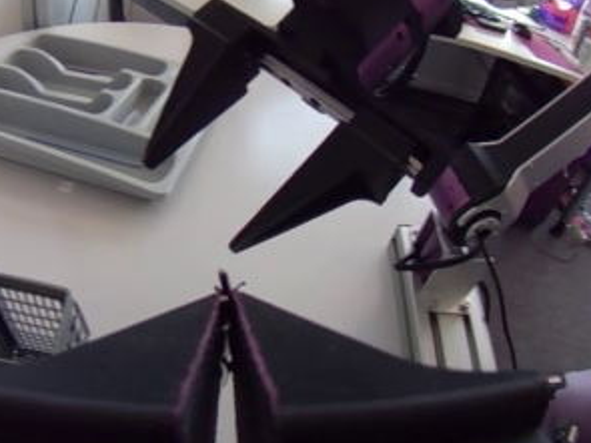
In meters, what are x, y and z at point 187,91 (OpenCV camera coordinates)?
(-0.054, -0.066, 0.220)

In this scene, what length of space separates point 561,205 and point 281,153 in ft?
6.052

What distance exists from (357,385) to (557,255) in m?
2.046

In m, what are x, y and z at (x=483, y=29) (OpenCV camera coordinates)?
(0.673, -0.637, 1.377)

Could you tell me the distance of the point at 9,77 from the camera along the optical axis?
0.559 metres

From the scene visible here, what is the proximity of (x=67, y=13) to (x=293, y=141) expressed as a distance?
3.324 ft

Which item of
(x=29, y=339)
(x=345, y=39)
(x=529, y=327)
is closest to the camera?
(x=345, y=39)

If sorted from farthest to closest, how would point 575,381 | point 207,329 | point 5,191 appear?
point 5,191
point 575,381
point 207,329

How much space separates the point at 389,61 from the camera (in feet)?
0.731

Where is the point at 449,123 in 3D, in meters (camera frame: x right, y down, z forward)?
(0.826, -0.498, 2.270)

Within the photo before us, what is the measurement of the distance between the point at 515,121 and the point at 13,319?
1.985m

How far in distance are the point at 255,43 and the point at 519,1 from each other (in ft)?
0.539

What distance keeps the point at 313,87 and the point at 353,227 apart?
1.137 ft

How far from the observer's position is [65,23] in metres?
1.168

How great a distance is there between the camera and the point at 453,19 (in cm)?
25.4

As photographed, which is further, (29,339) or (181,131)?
(29,339)

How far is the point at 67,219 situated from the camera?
0.464 m

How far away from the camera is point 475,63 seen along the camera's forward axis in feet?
7.343

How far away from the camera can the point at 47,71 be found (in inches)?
24.25

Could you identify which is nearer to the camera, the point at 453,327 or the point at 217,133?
the point at 453,327

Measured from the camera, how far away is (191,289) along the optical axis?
1.451 ft

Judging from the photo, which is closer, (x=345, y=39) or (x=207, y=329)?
(x=207, y=329)

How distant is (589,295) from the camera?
161.6 centimetres
